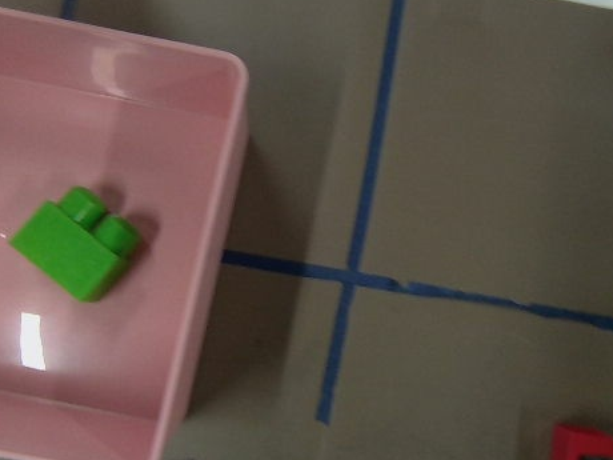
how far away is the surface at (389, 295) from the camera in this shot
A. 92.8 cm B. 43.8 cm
B

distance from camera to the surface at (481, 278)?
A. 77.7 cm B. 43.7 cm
B

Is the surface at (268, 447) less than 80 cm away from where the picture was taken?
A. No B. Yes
B

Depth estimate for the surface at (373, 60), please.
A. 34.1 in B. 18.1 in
B

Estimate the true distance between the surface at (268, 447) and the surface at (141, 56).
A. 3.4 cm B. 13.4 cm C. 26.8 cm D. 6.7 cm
C

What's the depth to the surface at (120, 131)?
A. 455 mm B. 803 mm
A

